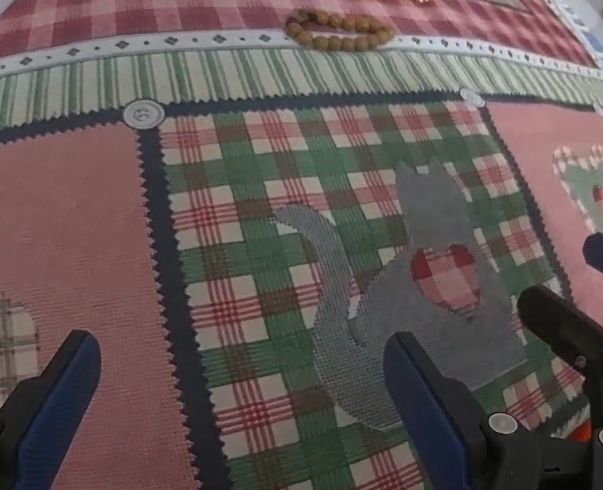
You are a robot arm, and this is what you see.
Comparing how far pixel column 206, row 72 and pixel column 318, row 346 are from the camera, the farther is pixel column 206, row 72.
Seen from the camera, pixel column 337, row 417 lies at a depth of 0.174 metres.
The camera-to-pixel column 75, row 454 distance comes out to 0.137 metres.
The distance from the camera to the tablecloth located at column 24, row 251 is 0.167 metres.
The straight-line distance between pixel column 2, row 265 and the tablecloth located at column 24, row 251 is 0.013 metres.
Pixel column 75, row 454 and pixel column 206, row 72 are 0.224 metres apart.
